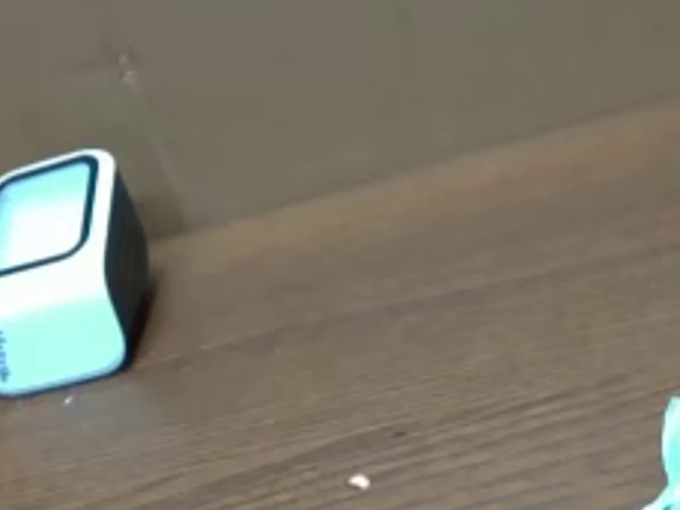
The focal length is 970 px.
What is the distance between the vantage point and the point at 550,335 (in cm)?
43.0

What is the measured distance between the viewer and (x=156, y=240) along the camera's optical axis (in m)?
0.672

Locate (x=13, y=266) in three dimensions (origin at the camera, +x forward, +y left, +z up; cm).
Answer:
(51.5, 17.8, -0.6)

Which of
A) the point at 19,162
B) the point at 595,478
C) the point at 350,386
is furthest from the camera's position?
the point at 19,162

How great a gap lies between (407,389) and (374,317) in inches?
2.51

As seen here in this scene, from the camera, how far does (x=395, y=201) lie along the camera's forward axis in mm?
592

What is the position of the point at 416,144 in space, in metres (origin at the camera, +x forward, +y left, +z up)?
(0.635, -0.048, 0.072)

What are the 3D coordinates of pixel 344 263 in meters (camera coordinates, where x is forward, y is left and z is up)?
(0.544, -0.001, -0.005)

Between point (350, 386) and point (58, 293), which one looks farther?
point (58, 293)

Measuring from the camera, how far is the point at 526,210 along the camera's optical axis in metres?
0.532

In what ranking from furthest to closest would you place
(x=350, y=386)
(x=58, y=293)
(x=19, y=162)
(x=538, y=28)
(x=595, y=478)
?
(x=19, y=162) → (x=538, y=28) → (x=58, y=293) → (x=350, y=386) → (x=595, y=478)

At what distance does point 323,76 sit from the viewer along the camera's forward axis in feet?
2.010

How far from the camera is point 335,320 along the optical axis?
496 millimetres

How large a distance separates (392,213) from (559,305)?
154 mm

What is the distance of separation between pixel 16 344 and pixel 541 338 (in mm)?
277

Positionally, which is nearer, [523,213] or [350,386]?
[350,386]

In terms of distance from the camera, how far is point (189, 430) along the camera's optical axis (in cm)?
45.1

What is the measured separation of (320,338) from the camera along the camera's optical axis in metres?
0.484

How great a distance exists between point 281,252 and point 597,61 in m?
0.227

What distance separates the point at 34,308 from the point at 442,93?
28.5 centimetres

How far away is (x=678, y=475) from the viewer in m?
0.271

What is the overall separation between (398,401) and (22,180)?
284 mm

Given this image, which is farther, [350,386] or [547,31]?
[547,31]
